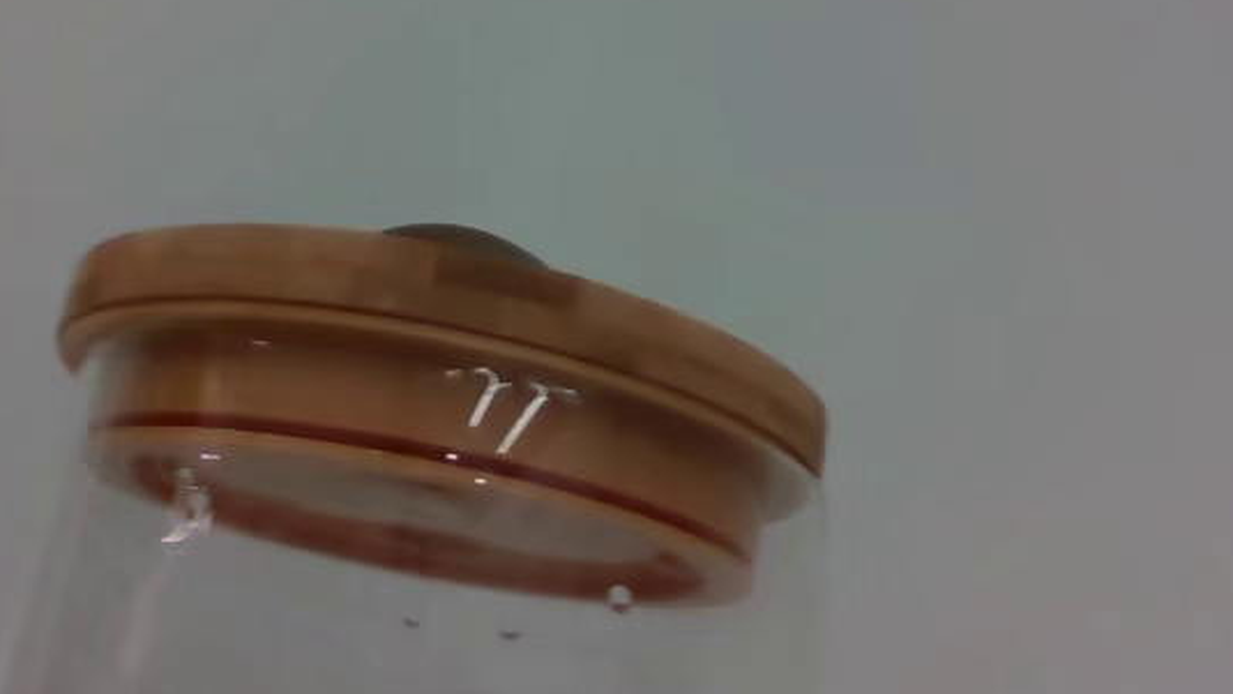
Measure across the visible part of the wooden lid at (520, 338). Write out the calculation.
Real span ≈ 13.5 cm
Edge pixels: (80, 275), (798, 378)
Span in pixels = sqrt((798 - 80)^2 + (378 - 275)^2) = 725 px
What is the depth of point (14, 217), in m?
0.409
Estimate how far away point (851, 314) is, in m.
0.411
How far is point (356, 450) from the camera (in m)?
0.235
